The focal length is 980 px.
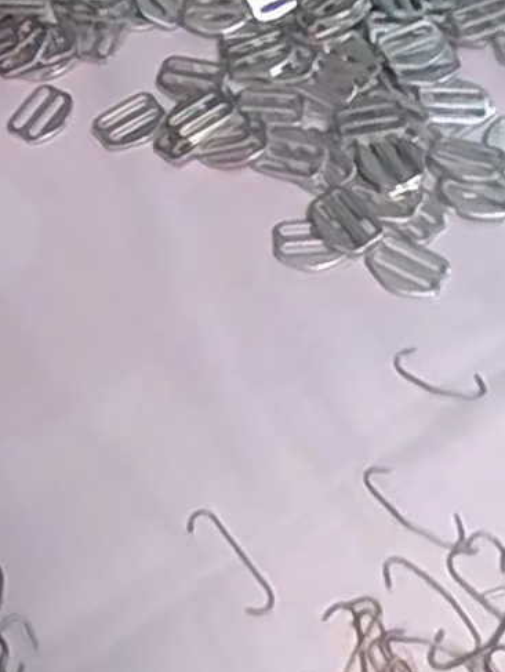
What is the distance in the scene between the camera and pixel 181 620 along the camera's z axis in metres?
0.35

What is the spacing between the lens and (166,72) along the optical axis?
1.484ft

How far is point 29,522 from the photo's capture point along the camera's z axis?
36.4cm

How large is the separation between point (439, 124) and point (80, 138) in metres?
0.16

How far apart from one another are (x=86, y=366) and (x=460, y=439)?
147 mm

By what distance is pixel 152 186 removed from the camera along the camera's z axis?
434 mm

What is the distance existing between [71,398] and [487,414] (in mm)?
160

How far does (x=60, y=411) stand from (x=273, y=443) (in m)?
0.08

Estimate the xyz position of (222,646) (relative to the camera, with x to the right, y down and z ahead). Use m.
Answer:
(-0.011, 0.106, 0.350)

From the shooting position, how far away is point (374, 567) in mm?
362

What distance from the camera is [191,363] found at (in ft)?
1.30

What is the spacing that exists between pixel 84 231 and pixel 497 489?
0.648 ft

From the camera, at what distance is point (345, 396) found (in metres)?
0.39

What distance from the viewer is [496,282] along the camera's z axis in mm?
412

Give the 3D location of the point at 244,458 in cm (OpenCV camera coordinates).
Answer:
(-0.3, 4.6, 37.8)

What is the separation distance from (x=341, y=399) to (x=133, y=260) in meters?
0.11

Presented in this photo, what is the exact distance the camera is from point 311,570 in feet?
1.19

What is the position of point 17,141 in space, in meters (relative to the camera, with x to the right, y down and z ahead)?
(-0.109, -0.090, 0.441)
